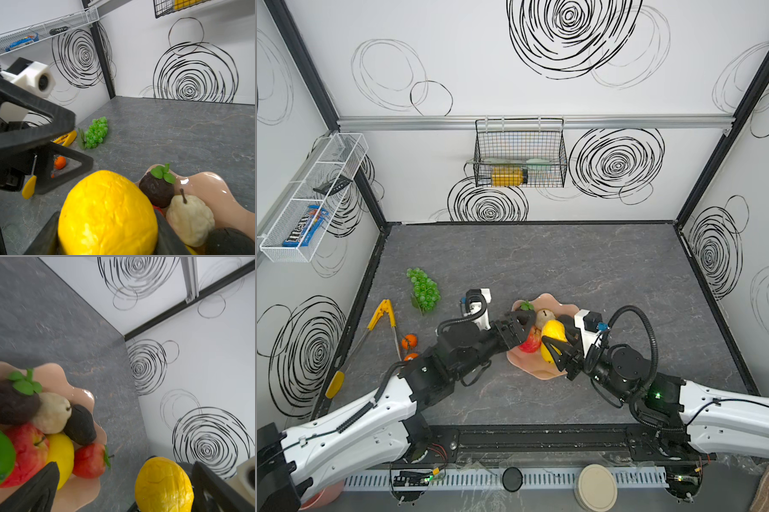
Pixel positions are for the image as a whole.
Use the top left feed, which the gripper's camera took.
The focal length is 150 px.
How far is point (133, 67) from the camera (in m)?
0.758
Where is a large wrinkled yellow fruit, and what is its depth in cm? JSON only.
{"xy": [107, 214], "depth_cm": 6.7}
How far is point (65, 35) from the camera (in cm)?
68.4
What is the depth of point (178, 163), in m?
0.376
